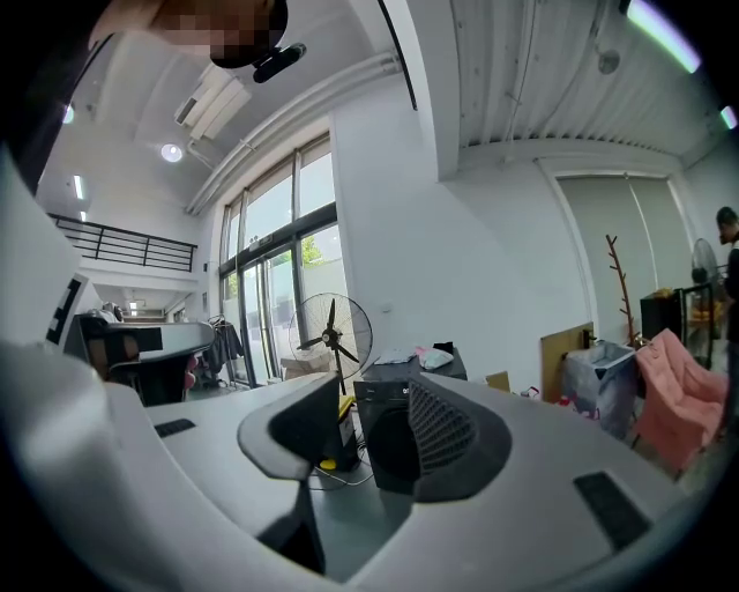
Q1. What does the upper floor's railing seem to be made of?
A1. It seems to be made of dark painted metal.

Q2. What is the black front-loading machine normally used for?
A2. Washing or drying clothes

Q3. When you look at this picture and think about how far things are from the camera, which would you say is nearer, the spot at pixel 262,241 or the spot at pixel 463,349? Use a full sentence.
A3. Of the spot at pixel 262,241 and the spot at pixel 463,349, the shallower in depth is the spot at pixel 463,349.

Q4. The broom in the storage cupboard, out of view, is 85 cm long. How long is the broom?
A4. 85 cm

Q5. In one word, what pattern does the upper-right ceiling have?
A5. Ridged

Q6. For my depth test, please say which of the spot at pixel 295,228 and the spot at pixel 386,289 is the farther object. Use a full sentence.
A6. Of the two, the spot at pixel 295,228 and the spot at pixel 386,289, the farther is the spot at pixel 295,228.

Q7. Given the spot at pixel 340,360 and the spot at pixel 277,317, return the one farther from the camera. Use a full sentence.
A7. Of the pair the spot at pixel 340,360 and the spot at pixel 277,317, the one farther out is the spot at pixel 277,317.

